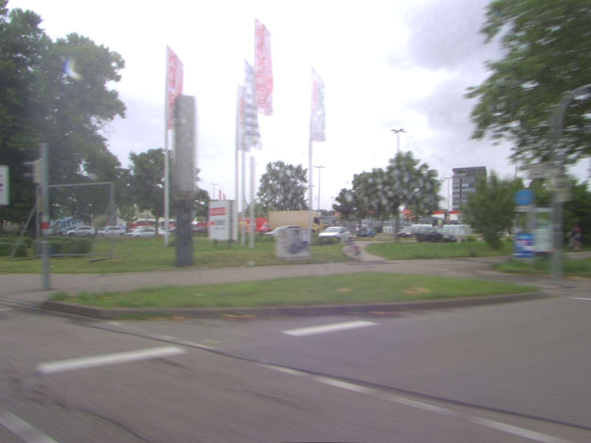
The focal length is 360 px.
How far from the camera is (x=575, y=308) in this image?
6.92 metres

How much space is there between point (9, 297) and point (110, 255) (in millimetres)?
7234

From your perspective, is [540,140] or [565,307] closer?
[565,307]

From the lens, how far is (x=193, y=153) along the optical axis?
37.4 feet

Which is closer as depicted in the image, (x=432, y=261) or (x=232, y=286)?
(x=232, y=286)

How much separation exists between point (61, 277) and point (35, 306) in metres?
3.72

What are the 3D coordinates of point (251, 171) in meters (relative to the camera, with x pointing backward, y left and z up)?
(-18.87, 2.22, 2.45)

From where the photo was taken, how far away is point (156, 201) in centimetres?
3486

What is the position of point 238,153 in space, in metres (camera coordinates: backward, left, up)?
(-27.58, 4.23, 4.92)

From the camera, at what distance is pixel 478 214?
2266 centimetres

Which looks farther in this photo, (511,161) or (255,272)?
(511,161)

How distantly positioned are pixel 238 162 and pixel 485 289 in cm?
2222

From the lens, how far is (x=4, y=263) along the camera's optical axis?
12.8 m

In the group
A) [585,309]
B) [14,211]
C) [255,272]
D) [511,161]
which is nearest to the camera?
[585,309]

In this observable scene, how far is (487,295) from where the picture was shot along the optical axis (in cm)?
759

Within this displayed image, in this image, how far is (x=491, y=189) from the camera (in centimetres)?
2153

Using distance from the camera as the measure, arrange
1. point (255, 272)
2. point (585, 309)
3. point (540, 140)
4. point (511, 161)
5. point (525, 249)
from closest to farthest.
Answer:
point (585, 309) → point (255, 272) → point (525, 249) → point (540, 140) → point (511, 161)

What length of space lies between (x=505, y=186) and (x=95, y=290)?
21.8 metres

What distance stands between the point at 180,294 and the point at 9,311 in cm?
293

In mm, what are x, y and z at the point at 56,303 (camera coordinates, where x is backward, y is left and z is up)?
(-7338, 4634, -1534)

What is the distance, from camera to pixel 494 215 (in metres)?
21.0

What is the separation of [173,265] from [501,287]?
10.6 metres

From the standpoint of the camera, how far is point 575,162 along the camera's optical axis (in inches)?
623
